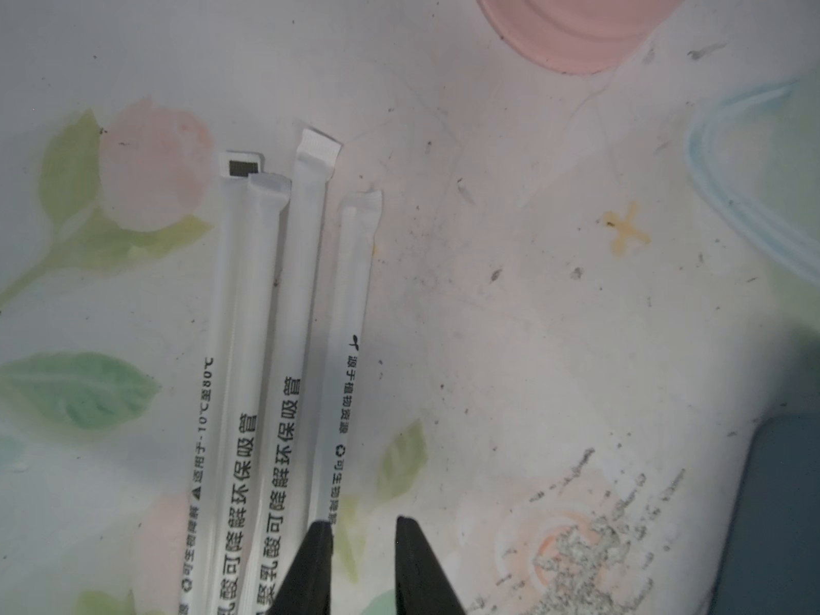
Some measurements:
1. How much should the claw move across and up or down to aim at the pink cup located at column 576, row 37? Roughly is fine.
right by 79 mm, up by 121 mm
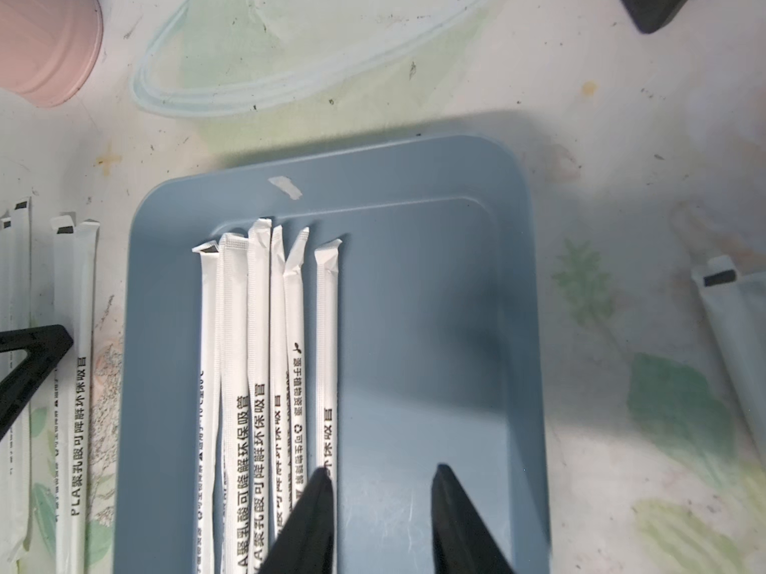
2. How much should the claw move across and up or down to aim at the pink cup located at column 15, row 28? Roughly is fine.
left by 224 mm, up by 128 mm
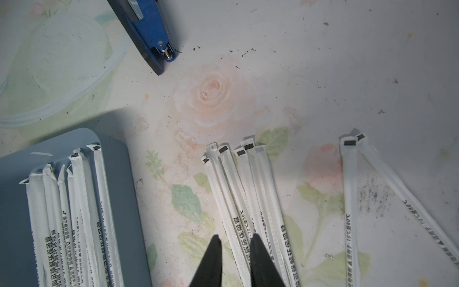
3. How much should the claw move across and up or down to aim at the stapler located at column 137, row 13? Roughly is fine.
left by 115 mm, up by 137 mm
